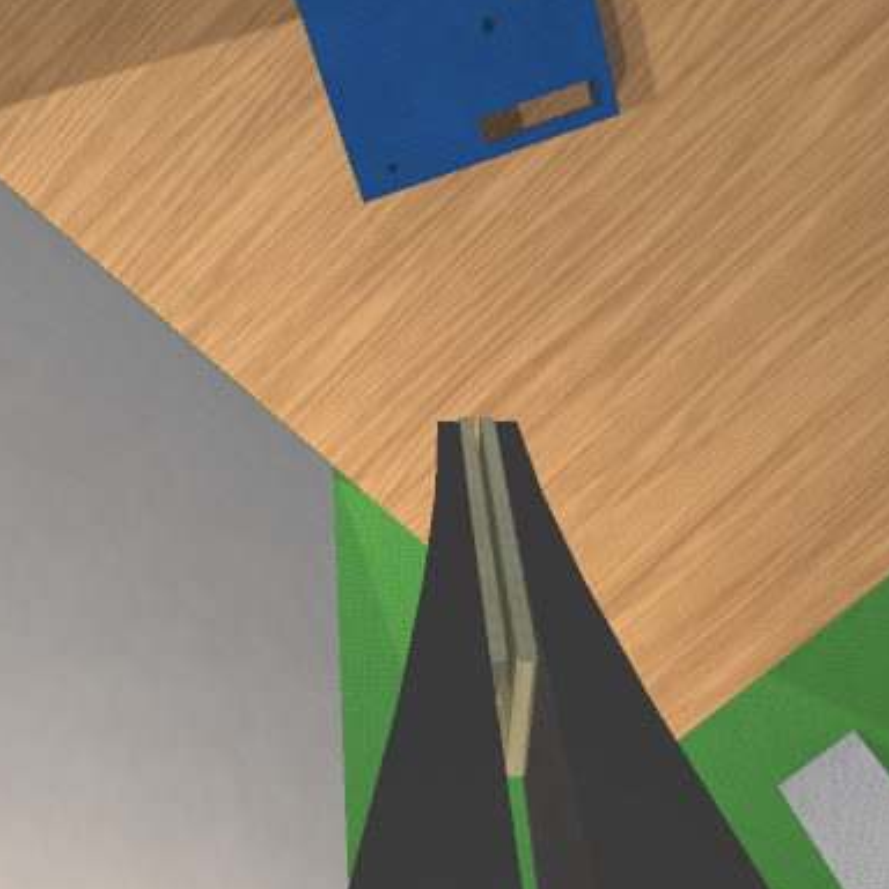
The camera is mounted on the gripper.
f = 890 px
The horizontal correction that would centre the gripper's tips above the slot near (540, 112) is 9.0 cm.
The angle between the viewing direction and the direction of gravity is 25°.
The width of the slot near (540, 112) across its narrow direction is 1.3 cm.
